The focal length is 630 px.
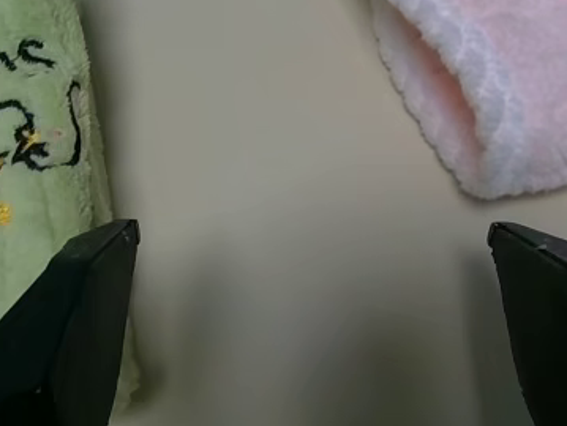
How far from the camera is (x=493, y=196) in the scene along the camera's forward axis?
156 mm

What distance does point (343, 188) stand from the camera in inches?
6.92

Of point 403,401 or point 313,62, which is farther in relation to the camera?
point 313,62

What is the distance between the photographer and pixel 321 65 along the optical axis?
0.195 m

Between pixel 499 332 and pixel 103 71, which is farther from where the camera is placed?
pixel 103 71

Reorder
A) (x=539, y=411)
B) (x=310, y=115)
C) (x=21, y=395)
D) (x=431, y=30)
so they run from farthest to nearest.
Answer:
(x=310, y=115) → (x=431, y=30) → (x=539, y=411) → (x=21, y=395)

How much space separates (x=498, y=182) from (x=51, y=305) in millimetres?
107

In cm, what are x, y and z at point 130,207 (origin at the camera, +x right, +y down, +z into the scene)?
(-4.8, -0.2, 19.3)

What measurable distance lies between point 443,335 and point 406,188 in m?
0.040

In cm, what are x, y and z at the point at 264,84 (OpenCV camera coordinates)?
(-0.6, -4.1, 19.8)

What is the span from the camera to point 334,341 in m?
0.159

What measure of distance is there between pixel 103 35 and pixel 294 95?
0.084 meters

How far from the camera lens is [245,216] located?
0.591 feet

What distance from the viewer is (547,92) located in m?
0.141

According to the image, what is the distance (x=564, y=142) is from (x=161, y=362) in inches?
4.49

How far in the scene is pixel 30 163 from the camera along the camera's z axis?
0.160 meters

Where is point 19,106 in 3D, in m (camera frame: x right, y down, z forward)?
(-0.074, -0.030, 0.169)

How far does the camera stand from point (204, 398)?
162 millimetres

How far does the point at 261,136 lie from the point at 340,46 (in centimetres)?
3.9

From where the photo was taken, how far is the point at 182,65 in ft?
0.692

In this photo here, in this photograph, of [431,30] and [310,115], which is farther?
[310,115]

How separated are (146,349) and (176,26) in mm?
115

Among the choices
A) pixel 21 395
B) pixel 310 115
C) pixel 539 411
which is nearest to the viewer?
pixel 21 395
